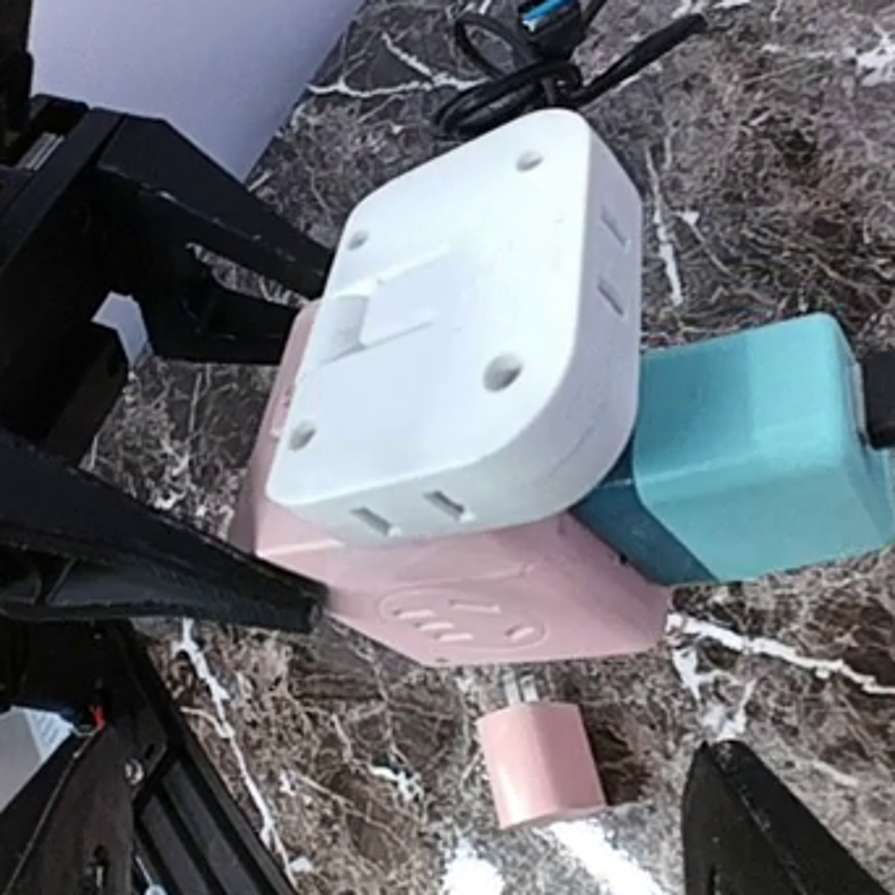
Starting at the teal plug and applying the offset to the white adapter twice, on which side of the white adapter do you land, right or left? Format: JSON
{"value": "left"}
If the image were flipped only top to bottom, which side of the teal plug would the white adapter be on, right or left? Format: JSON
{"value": "left"}
